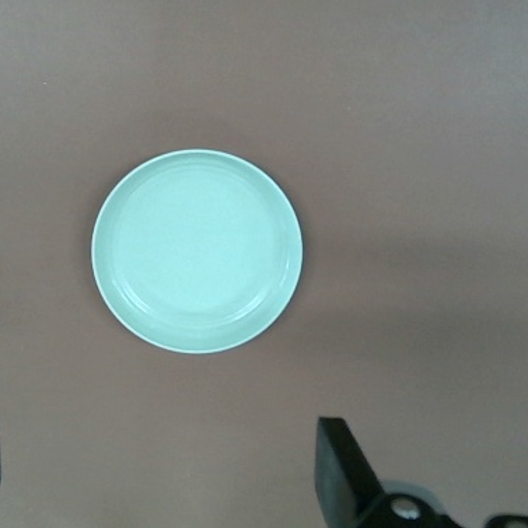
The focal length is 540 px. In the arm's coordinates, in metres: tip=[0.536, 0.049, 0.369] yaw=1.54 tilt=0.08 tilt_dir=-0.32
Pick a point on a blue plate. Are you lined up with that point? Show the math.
Blue plate: at (196, 237)
Spot straight below the gripper: (191, 221)
Offset right in the image ~ 0.004 m
Offset up in the image ~ -0.016 m
Image right, in the arm's axes = (cos(yaw), sin(yaw)) = (cos(1.54), sin(1.54)) = (0.031, 1.000)
Image up, in the arm's axes = (-sin(yaw), cos(yaw)) = (-1.000, 0.031)
Move = offset right * image right + offset up * image up = 0.004 * (0.031, 1.000) + (-0.016) * (-1.000, 0.031) = (0.016, 0.004) m
Goal = tip + move = (0.536, 0.049) + (0.016, 0.004) = (0.552, 0.053) m
Length of the move = sqrt(0.016**2 + 0.004**2) = 0.016 m
Lined up (within 0.02 m)? 0.016 < 0.02, so yes
